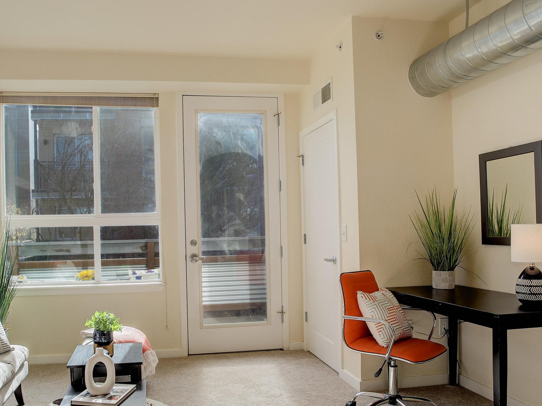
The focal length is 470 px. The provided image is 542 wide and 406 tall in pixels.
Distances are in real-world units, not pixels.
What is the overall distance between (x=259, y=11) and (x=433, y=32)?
4.65 feet

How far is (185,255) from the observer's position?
15.2 feet

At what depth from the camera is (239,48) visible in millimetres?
4383

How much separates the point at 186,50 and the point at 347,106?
1582 millimetres

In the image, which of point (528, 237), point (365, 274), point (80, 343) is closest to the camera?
point (528, 237)

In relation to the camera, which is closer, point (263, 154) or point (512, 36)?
point (512, 36)

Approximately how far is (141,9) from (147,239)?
6.97 feet

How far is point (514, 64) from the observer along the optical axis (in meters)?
3.40

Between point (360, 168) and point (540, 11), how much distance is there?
1.44 m

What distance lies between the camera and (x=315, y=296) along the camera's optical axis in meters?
4.55

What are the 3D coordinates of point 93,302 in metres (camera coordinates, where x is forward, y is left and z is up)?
(4.32, 1.70, -0.95)

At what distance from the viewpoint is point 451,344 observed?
3782mm

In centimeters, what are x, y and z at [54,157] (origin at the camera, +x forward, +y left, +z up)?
(445, 211, 44)

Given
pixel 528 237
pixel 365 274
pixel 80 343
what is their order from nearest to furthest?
pixel 528 237
pixel 365 274
pixel 80 343

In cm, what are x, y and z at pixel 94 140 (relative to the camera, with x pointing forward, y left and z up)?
(454, 174, 61)

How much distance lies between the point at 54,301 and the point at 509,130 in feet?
13.1

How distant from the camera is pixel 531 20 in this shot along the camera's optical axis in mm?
2837

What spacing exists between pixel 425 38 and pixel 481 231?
1.58 metres

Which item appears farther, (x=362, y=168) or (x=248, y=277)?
(x=248, y=277)

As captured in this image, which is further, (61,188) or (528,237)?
(61,188)

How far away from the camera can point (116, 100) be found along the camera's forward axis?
15.1ft

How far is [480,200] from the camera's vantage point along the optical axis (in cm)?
369

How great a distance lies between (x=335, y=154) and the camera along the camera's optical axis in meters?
4.05
